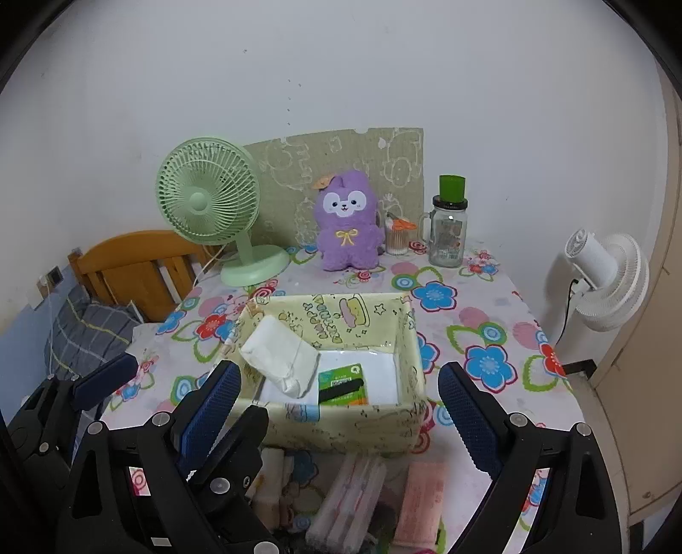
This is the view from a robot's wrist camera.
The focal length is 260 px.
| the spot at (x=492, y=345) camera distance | 33.2 centimetres |
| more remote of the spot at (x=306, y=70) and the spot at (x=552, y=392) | the spot at (x=306, y=70) |
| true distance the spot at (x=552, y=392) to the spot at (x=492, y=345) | 12.0 centimetres |
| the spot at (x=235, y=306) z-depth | 48.5 centimetres |
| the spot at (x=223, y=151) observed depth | 36.1 centimetres |
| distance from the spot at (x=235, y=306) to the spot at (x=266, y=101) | 47.0 centimetres |
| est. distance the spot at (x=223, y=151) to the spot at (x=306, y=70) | 29.2 centimetres |
